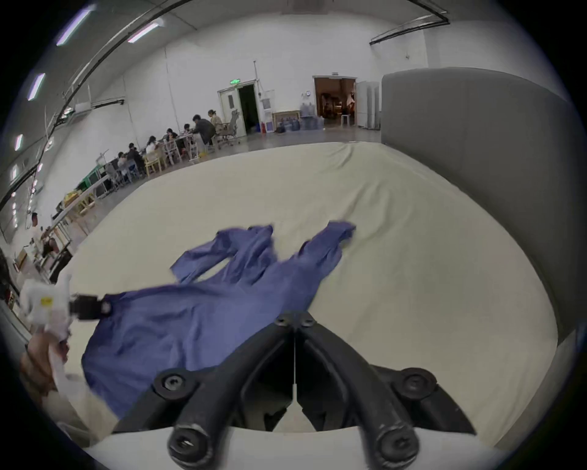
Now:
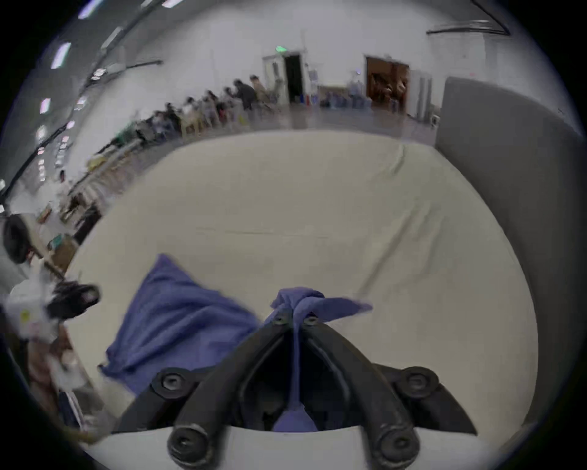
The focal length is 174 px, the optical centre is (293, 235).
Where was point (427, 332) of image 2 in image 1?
[404, 274]
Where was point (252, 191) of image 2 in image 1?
[216, 200]
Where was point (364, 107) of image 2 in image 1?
[317, 127]
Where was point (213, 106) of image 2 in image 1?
[175, 144]
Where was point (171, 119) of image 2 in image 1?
[135, 160]
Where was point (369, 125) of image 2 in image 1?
[323, 142]
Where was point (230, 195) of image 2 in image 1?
[196, 206]
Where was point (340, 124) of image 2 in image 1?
[296, 145]
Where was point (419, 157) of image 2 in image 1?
[367, 152]
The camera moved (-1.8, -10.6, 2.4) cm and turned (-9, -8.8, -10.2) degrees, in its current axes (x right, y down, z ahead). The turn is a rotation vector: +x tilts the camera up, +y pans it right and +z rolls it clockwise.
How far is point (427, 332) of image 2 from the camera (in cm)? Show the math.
Match in image 1: (404, 274)
Lens distortion: too large to triangulate
Depth ≈ 21.2 cm
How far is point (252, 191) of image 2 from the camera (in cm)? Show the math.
Match in image 1: (216, 200)
Lens distortion: too large to triangulate
Depth ≈ 52.9 cm
